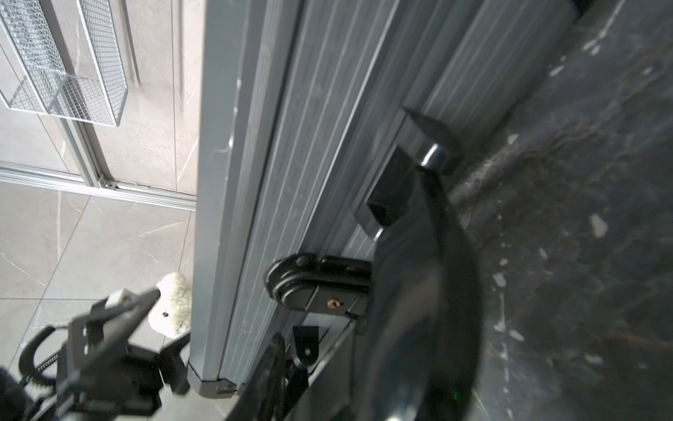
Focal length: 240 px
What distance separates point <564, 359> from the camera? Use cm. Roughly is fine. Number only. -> 8
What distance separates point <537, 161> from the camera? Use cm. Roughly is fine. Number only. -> 10
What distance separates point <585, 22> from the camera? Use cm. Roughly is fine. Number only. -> 9
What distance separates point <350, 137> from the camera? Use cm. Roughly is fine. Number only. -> 7
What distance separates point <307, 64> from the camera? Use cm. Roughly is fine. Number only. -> 6
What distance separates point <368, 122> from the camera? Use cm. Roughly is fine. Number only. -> 7
